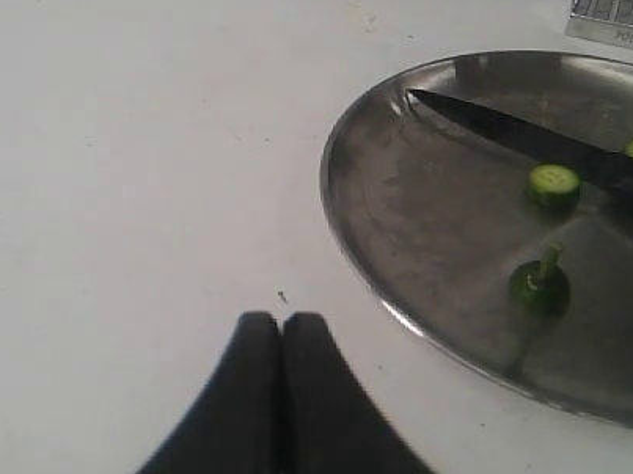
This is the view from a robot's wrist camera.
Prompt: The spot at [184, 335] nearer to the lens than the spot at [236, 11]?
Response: yep

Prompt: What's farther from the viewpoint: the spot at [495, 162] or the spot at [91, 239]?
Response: The more distant is the spot at [495, 162].

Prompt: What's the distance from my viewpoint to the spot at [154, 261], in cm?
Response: Maybe 34.2 cm.

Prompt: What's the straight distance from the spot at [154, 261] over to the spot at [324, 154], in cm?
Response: Just about 10.9 cm.

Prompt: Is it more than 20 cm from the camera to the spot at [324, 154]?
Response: yep

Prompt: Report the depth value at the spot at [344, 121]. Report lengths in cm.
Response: Depth: 41.7 cm.

